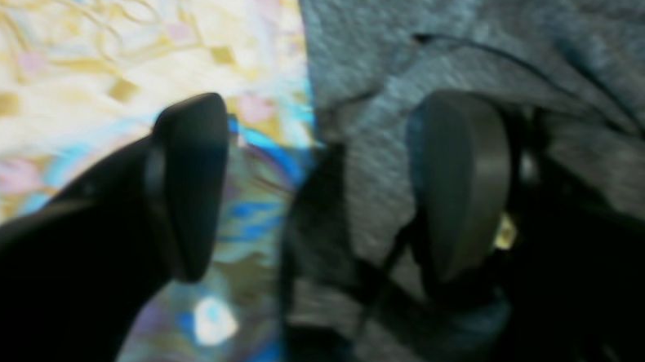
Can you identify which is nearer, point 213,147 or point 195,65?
point 213,147

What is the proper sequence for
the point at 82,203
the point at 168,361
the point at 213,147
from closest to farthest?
the point at 82,203 < the point at 213,147 < the point at 168,361

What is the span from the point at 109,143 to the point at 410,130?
0.089m

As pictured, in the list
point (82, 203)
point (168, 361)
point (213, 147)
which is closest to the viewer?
point (82, 203)

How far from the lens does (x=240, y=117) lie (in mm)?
140

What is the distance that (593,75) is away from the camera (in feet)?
0.393

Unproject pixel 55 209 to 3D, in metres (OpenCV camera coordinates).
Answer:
(-0.039, 0.004, 0.067)

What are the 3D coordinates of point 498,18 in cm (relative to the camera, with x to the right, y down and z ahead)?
(4.9, -4.5, 11.8)

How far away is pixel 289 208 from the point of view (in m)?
0.137

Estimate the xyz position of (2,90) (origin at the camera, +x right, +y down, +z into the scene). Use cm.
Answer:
(-9.4, -2.7, 13.2)

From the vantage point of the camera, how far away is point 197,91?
0.456ft

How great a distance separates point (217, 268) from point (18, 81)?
0.267 feet

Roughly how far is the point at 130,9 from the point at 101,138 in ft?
0.140

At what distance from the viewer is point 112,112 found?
13.6 cm

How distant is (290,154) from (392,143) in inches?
1.50

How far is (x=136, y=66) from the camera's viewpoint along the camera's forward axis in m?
0.138

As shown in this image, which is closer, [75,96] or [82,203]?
[82,203]

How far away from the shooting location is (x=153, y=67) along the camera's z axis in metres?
0.139

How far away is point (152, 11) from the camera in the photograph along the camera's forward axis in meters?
0.141

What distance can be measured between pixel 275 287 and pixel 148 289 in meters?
0.055

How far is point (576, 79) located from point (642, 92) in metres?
0.018

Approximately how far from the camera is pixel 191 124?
90 millimetres

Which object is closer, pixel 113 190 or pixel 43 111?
pixel 113 190
